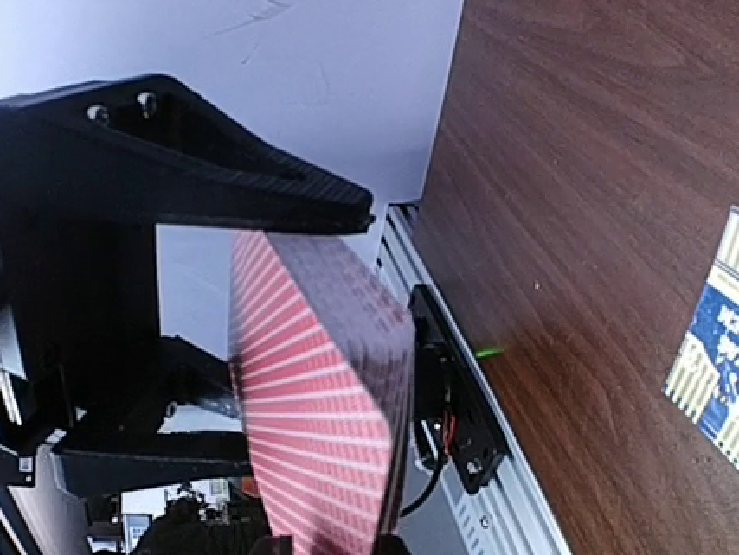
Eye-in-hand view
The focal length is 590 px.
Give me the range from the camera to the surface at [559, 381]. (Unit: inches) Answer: 14.0
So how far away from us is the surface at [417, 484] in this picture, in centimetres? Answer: 56.5
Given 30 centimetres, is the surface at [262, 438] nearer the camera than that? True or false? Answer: True
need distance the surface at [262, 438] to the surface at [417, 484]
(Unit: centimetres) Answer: 47.3
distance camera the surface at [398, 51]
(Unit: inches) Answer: 20.4
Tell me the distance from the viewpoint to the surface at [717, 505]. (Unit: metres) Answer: 0.227
